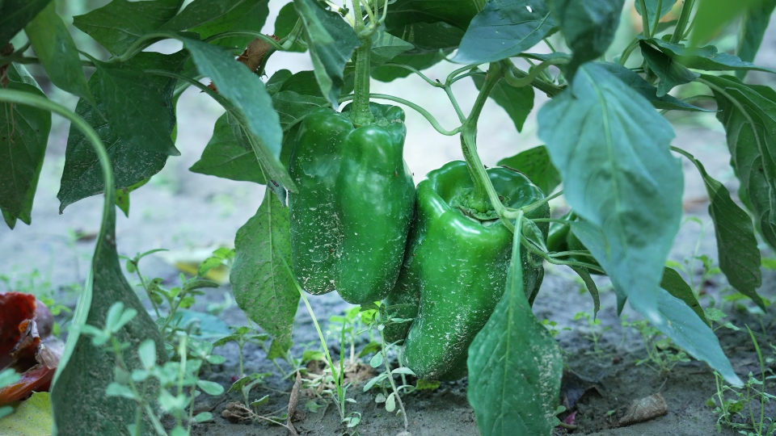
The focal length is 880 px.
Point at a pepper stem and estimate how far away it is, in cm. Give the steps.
Pixel: (469, 148)
Edge pixels: (478, 211), (493, 62)
Span in pixels = sqrt((493 - 478)^2 + (211 - 62)^2) = 150 px
Actual span: about 7.9 cm
Depth = focal length * actual span / span in pixels = 880 * 7.9 / 150 = 46.3 cm
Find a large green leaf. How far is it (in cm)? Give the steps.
Pixel: (618, 175)
Edge pixels: (582, 66), (655, 318)
Span in pixels = sqrt((655 - 582)^2 + (318 - 66)^2) = 262 px
Actual span: about 10.4 cm
Depth = focal length * actual span / span in pixels = 880 * 10.4 / 262 = 34.9 cm
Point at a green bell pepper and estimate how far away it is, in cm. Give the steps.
Pixel: (457, 269)
Edge pixels: (418, 375), (494, 169)
Span in pixels = sqrt((494 - 418)^2 + (375 - 169)^2) = 220 px
Actual span: about 11.8 cm
Depth = focal length * actual span / span in pixels = 880 * 11.8 / 220 = 47.2 cm
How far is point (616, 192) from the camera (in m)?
0.344
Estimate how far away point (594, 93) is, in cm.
36.5
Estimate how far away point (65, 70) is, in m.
0.391
